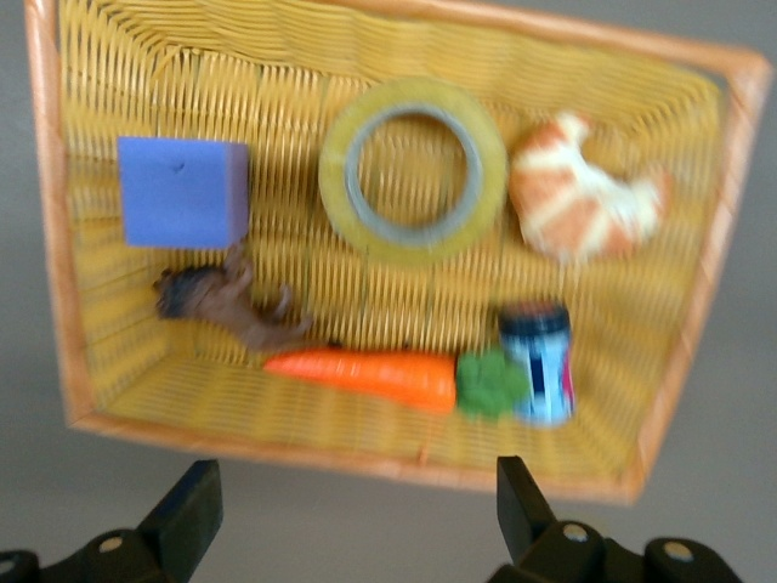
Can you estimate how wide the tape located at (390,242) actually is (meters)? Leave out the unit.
0.110

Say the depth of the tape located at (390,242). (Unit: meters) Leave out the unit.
0.293

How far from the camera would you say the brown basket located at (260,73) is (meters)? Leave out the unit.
0.306

